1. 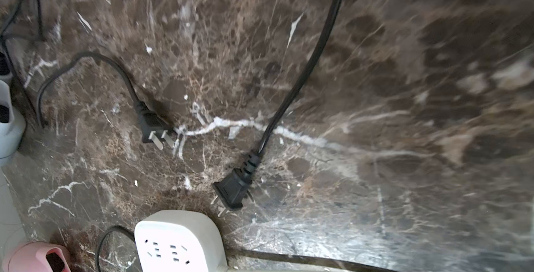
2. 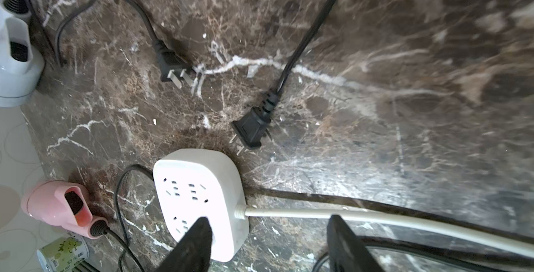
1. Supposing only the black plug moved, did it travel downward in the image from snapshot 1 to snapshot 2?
No
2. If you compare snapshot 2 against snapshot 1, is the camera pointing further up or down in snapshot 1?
Up
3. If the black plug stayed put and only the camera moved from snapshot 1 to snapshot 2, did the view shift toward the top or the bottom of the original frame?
The bottom
